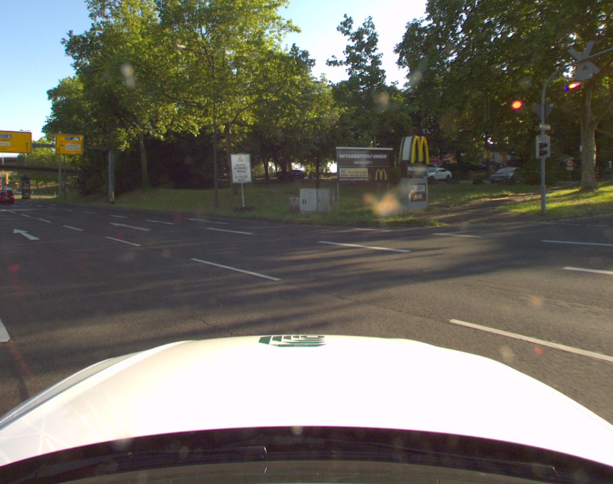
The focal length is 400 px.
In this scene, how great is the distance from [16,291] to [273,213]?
546 inches

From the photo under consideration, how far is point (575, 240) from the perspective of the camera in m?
10.3

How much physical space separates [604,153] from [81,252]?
64.8m

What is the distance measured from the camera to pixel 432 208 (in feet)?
61.5

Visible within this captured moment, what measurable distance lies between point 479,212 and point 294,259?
11434 mm

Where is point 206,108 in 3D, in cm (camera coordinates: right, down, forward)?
(-774, -1013, 2948)

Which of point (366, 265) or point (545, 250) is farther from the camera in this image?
point (545, 250)

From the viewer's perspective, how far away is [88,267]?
8.07 m

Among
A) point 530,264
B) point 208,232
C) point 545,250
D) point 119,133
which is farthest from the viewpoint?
point 119,133

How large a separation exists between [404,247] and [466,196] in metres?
16.2

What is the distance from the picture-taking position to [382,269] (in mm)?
7475

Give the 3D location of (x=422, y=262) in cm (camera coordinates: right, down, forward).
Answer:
(221, 36, 800)

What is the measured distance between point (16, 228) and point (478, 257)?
1789 cm

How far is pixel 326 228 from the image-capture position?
14819 mm

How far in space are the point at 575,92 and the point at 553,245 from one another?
16.7 metres

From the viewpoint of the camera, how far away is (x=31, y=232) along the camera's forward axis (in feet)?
49.3

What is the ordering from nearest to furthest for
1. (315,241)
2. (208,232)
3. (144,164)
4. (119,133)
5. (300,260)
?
1. (300,260)
2. (315,241)
3. (208,232)
4. (144,164)
5. (119,133)

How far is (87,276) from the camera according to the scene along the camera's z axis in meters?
7.27

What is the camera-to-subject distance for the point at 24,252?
10227 millimetres

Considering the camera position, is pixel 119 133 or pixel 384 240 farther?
pixel 119 133

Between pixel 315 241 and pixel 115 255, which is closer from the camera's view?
pixel 115 255

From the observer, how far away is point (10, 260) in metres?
9.03

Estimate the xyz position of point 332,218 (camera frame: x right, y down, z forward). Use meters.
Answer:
(1.05, -1.00, 16.52)
